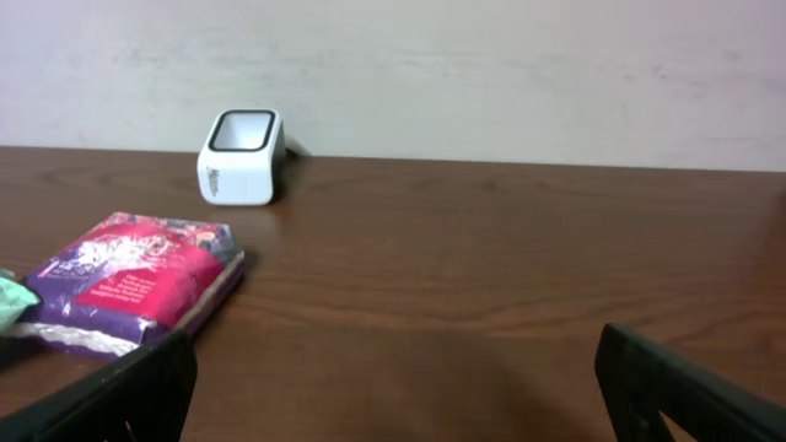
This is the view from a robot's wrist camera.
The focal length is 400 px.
**Question:** Tell me the sideways distance I'd have to cover to line up with the white barcode scanner.
(A) right 17 centimeters
(B) left 17 centimeters
**Answer:** B

**Question:** Would the gripper still be short of the white barcode scanner after advancing 60 centimeters in the direction it points?
(A) No
(B) Yes
**Answer:** A

